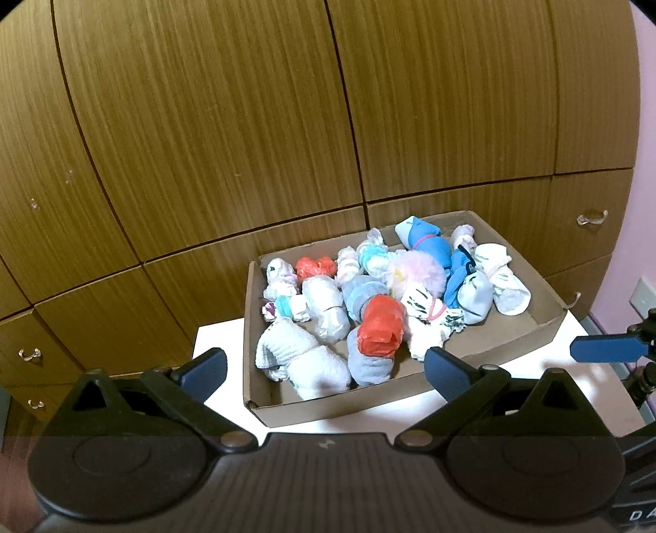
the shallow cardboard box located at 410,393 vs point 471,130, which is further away Point 471,130 lies farther out.
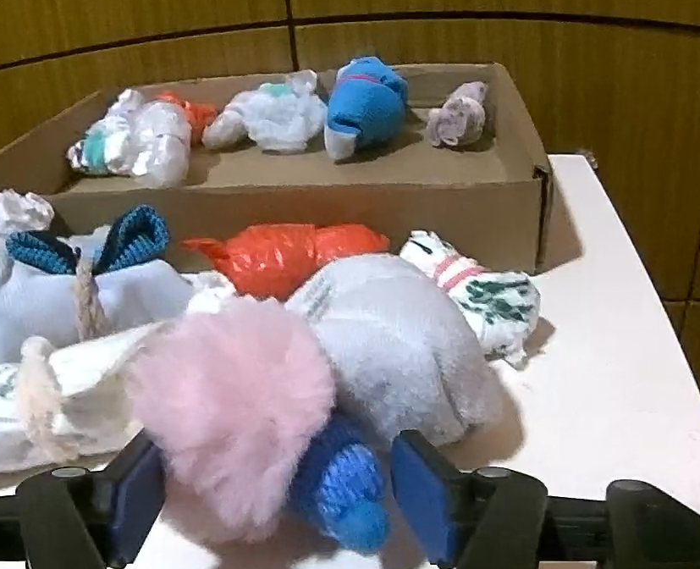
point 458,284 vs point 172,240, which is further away Point 172,240 lies farther out.
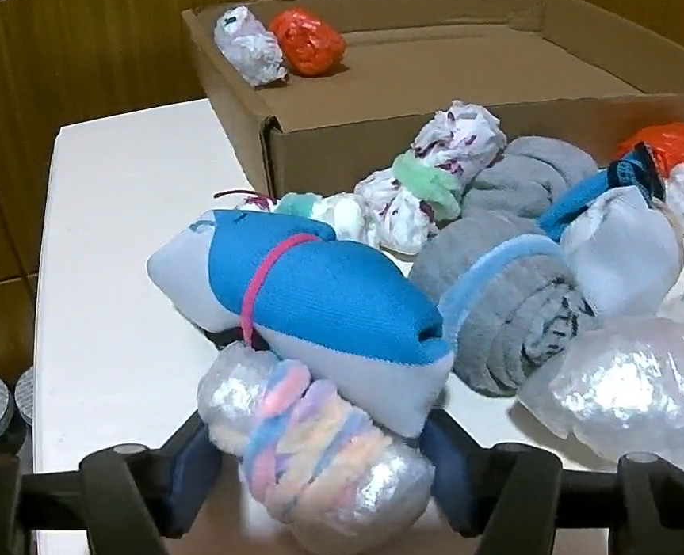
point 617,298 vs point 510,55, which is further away Point 510,55 lies farther out.
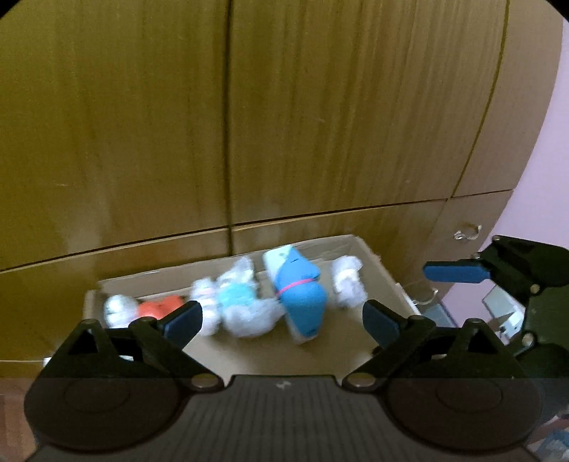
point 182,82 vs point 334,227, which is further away Point 334,227 lies farther out.
